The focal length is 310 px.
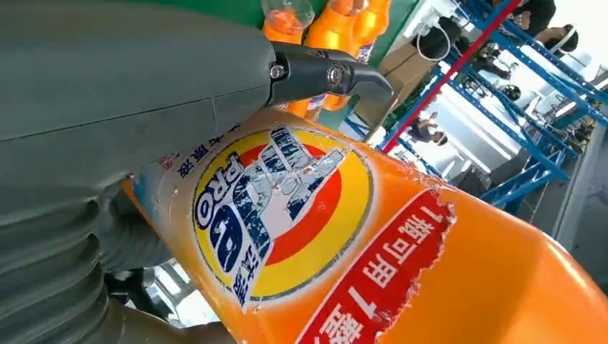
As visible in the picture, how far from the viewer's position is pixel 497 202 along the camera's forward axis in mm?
3146
